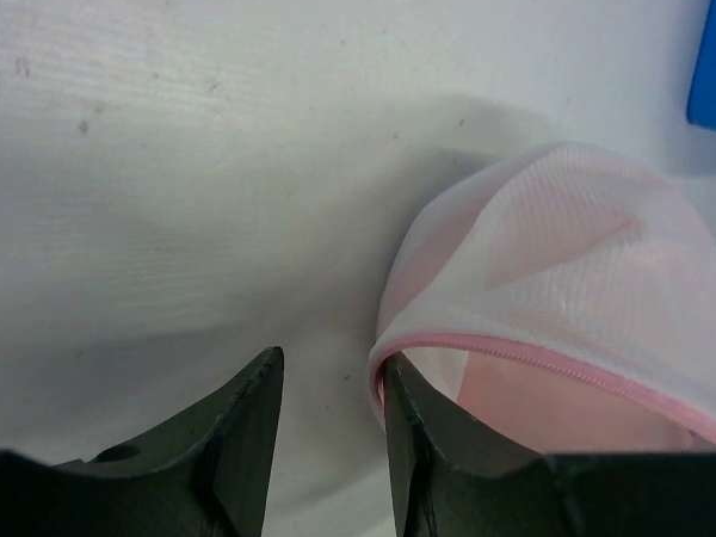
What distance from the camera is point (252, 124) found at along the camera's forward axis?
157 millimetres

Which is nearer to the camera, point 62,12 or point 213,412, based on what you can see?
point 213,412

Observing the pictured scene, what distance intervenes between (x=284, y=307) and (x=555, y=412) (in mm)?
121

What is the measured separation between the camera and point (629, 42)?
1.016 feet

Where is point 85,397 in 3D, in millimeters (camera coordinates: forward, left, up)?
(144, 85, -40)

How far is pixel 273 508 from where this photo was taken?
0.673ft

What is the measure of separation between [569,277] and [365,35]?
0.382 feet

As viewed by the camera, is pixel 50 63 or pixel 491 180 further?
pixel 491 180

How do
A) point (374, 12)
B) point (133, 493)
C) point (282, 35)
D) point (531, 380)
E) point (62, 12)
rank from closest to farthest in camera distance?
1. point (133, 493)
2. point (62, 12)
3. point (282, 35)
4. point (374, 12)
5. point (531, 380)

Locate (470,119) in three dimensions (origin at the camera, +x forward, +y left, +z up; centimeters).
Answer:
(22.6, -5.5, 7.2)

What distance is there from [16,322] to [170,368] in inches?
1.86

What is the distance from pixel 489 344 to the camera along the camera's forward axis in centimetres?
12.2

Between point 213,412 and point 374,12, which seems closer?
point 213,412

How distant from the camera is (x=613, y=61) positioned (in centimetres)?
30.3

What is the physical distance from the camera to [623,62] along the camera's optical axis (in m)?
0.312

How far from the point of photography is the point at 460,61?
213 millimetres

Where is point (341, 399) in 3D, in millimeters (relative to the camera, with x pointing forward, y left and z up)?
(215, 7, -61)

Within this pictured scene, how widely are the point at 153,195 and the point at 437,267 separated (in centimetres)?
9.3

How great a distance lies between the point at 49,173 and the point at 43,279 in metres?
0.029

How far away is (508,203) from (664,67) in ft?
0.978

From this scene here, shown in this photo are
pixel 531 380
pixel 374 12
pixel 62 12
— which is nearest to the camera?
pixel 62 12

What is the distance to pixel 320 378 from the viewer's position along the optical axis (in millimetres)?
204

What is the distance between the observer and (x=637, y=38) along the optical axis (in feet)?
1.038
